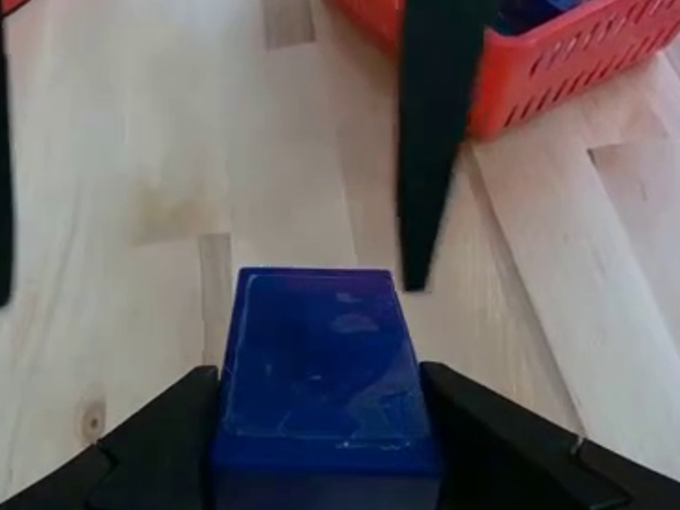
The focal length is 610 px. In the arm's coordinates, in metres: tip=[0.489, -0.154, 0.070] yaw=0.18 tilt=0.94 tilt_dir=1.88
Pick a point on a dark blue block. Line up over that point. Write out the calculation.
Dark blue block: pixel (321, 382)
Spot straight below the gripper: (330, 396)
Offset right in the picture: about 0.000 m
Offset up in the picture: about -0.002 m
Picture right, in the arm's axes = (cos(yaw), sin(yaw)) = (cos(0.18), sin(0.18)) = (0.984, 0.179)
Picture up, in the arm's axes = (-sin(yaw), cos(yaw)) = (-0.179, 0.984)
Move = offset right * picture right + offset up * picture up = 0.000 * (0.984, 0.179) + (-0.002) * (-0.179, 0.984) = (0.000, -0.002) m
New position = tip + move = (0.489, -0.154) + (0.000, -0.002) = (0.489, -0.156) m
Distance to move = sqrt(0.000^2 + (-0.002)^2) = 0.002 m
Lined up before the move (within 0.02 m)? 0.002 < 0.02, so yes
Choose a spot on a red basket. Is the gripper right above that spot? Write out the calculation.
Red basket: pixel (554, 39)
Spot straight below the gripper: (330, 396)
Offset right in the picture: about 0.073 m
Offset up in the picture: about 0.120 m
Picture right, in the arm's axes = (cos(yaw), sin(yaw)) = (cos(0.18), sin(0.18)) = (0.984, 0.179)
Picture up, in the arm's axes = (-sin(yaw), cos(yaw)) = (-0.179, 0.984)
Move = offset right * picture right + offset up * picture up = 0.073 * (0.984, 0.179) + 0.120 * (-0.179, 0.984) = (0.050, 0.131) m
New position = tip + move = (0.489, -0.154) + (0.050, 0.131) = (0.539, -0.023) m
Distance to move = sqrt(0.050^2 + 0.131^2) = 0.140 m
Lined up (within 0.02 m)? 0.140 >= 0.02, so no
